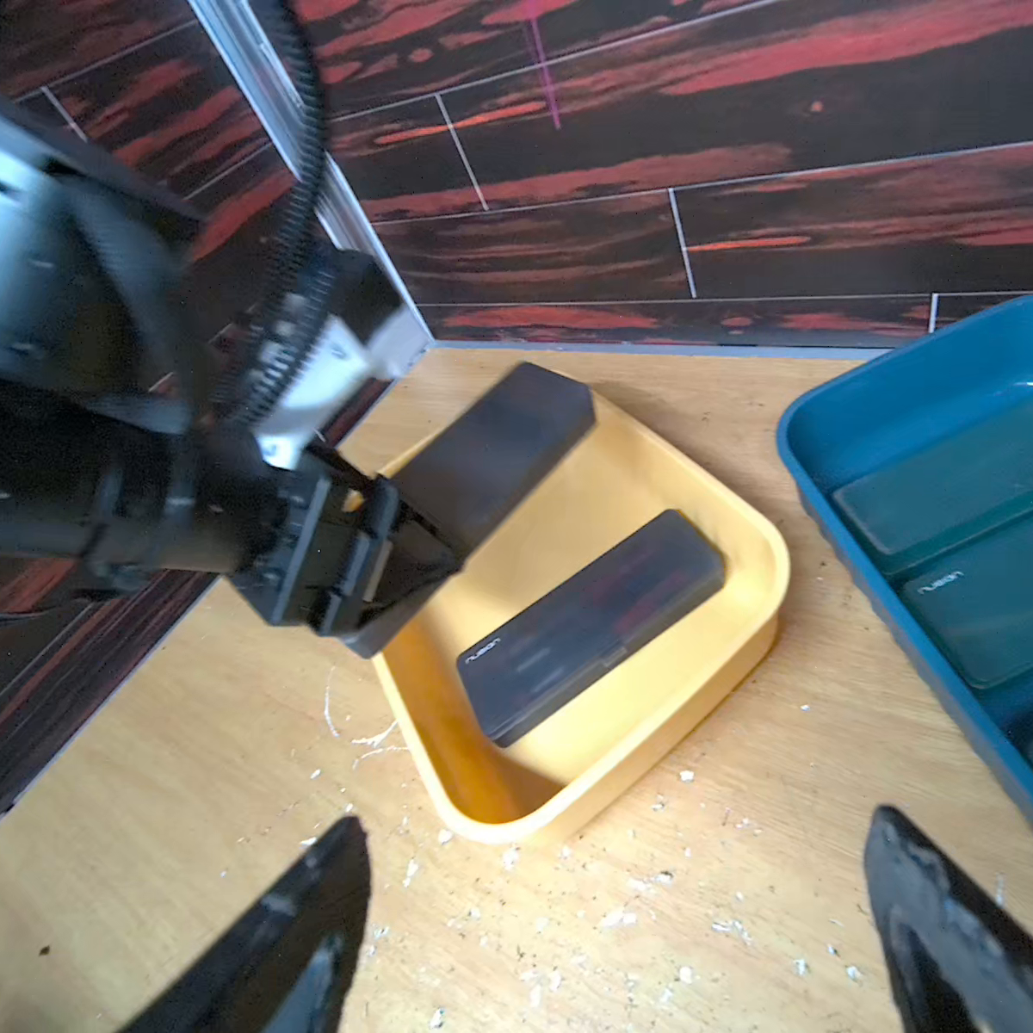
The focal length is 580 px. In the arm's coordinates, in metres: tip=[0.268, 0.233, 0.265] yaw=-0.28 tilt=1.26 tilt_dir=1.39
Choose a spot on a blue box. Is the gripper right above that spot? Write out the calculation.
Blue box: at (806, 429)
Where the gripper would land: (777, 1030)
Offset right in the picture ≈ 0.087 m
Offset up in the picture ≈ 0.311 m
Picture right, in the arm's axes = (cos(yaw), sin(yaw)) = (cos(-0.28), sin(-0.28)) = (0.961, -0.276)
Picture up, in the arm's axes = (-sin(yaw), cos(yaw)) = (0.276, 0.961)
Move = offset right × picture right + offset up × picture up = 0.087 × (0.961, -0.276) + 0.311 × (0.276, 0.961) = (0.169, 0.275) m
Target = tip + move = (0.268, 0.233) + (0.169, 0.275) = (0.437, 0.508) m
Distance to move = √(0.169² + 0.275²) = 0.323 m
Lined up (within 0.02 m)? 0.323 ≥ 0.02, so no
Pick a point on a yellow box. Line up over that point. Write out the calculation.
Yellow box: at (662, 716)
Where the gripper would land: (777, 1030)
Offset right in the picture ≈ -0.031 m
Offset up in the picture ≈ 0.116 m
Picture right, in the arm's axes = (cos(yaw), sin(yaw)) = (cos(-0.28), sin(-0.28)) = (0.961, -0.276)
Picture up, in the arm's axes = (-sin(yaw), cos(yaw)) = (0.276, 0.961)
Move = offset right × picture right + offset up × picture up = -0.031 × (0.961, -0.276) + 0.116 × (0.276, 0.961) = (0.002, 0.120) m
Target = tip + move = (0.268, 0.233) + (0.002, 0.120) = (0.270, 0.353) m
Distance to move = √(0.002² + 0.120²) = 0.120 m
Already lined up (within 0.02 m)? 0.120 ≥ 0.02, so no
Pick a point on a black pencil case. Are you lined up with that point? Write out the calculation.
Black pencil case: at (496, 451)
Where the gripper would land: (777, 1030)
Offset right in the picture ≈ -0.101 m
Offset up in the picture ≈ 0.231 m
Picture right, in the arm's axes = (cos(yaw), sin(yaw)) = (cos(-0.28), sin(-0.28)) = (0.961, -0.276)
Picture up, in the arm's axes = (-sin(yaw), cos(yaw)) = (0.276, 0.961)
Move = offset right × picture right + offset up × picture up = -0.101 × (0.961, -0.276) + 0.231 × (0.276, 0.961) = (-0.033, 0.250) m
Target = tip + move = (0.268, 0.233) + (-0.033, 0.250) = (0.235, 0.483) m
Distance to move = √((-0.033)² + 0.250²) = 0.252 m
Lined up (within 0.02 m)? 0.252 ≥ 0.02, so no
